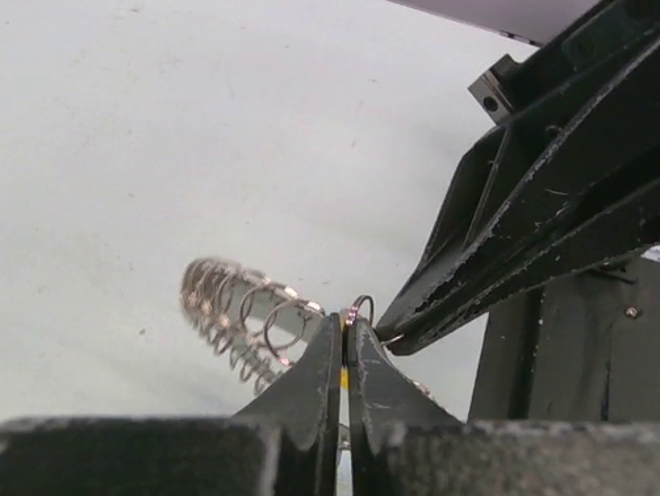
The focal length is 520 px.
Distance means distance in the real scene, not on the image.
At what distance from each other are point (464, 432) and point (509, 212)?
0.115 metres

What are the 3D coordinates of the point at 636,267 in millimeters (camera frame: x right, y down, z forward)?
(277, 18, 449)

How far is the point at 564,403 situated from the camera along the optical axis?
1.221 ft

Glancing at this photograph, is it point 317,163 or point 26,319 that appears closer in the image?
point 26,319

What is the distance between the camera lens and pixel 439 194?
19.32 inches

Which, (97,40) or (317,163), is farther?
(97,40)

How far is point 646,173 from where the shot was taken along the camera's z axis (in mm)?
128

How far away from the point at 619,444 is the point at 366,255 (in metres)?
0.410

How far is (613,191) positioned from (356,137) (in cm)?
40.6

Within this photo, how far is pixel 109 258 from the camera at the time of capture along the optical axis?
421 mm

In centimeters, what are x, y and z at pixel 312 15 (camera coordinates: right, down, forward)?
(-2.1, -28.5, 64.0)

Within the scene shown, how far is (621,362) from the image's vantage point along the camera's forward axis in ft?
1.294

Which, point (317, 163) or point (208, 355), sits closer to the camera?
point (208, 355)

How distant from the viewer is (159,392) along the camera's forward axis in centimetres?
36.2

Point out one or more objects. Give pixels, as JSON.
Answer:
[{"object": "small ring", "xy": [359, 303]}]

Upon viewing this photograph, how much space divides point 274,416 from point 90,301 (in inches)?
14.37

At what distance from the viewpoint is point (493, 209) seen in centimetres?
15.3

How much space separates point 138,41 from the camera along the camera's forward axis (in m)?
0.581
